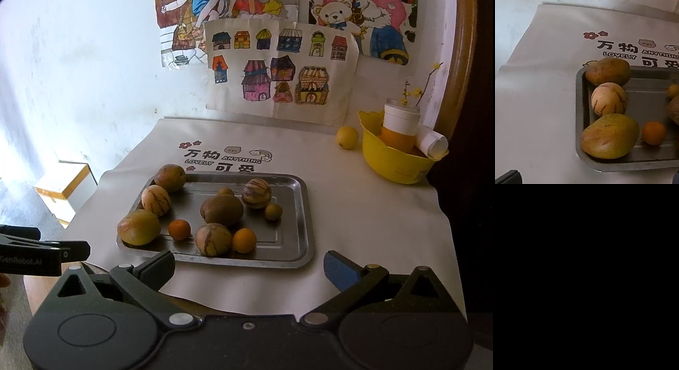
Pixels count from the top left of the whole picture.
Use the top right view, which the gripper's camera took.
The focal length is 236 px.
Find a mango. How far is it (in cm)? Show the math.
Pixel: (609, 137)
Edges: (582, 131), (637, 140)
Size in the image = √((637 - 582)² + (140 - 131)²) = 56 px
True size ≈ 6.7 cm
Distance from the camera = focal length × true size / size in the image = 236 × 6.7 / 56 = 28.2 cm
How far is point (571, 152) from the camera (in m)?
0.31
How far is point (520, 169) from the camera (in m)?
0.29
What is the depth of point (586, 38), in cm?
49.2
